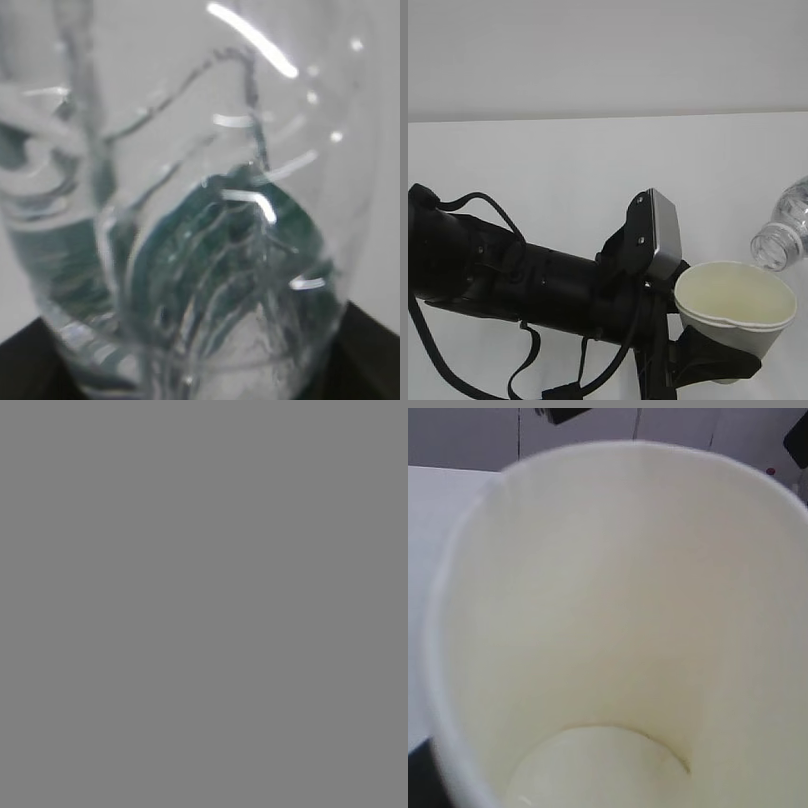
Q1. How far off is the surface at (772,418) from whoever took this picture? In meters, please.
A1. 1.85

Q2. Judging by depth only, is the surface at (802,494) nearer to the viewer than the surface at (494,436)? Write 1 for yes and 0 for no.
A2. 0

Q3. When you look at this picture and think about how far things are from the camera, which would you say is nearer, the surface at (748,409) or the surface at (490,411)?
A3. surface at (490,411)

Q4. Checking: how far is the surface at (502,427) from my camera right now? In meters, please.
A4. 1.49

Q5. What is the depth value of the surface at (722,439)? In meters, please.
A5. 1.88

